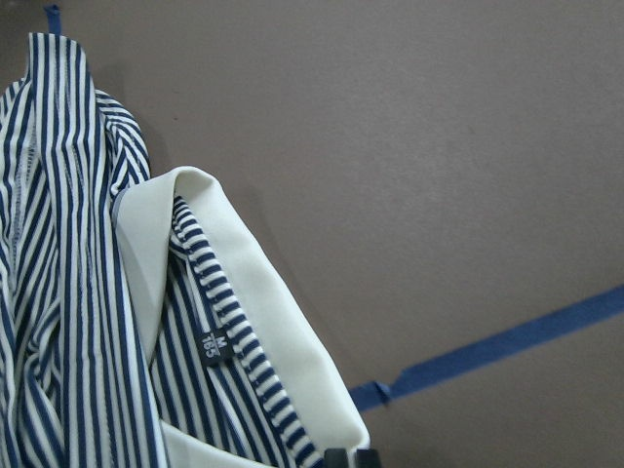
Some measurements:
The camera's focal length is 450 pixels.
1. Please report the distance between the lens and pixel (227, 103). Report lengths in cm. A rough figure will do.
27 centimeters.
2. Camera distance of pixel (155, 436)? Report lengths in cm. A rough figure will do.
17 centimeters from the camera.
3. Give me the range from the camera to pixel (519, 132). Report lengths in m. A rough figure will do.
About 0.22 meters.
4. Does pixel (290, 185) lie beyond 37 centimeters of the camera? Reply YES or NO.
NO
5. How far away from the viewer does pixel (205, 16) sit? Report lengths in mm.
That's 307 millimeters.
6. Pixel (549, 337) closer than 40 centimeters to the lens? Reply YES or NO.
YES
